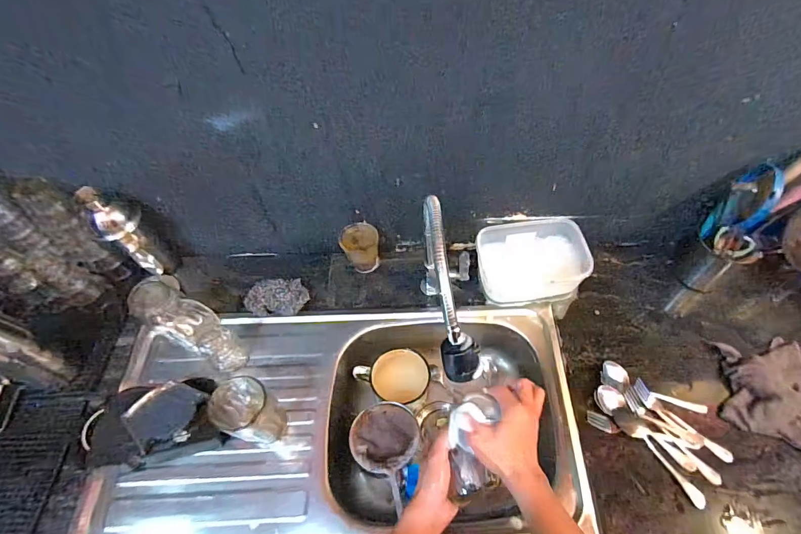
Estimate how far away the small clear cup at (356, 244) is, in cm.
76.5
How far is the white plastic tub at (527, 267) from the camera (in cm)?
76.3
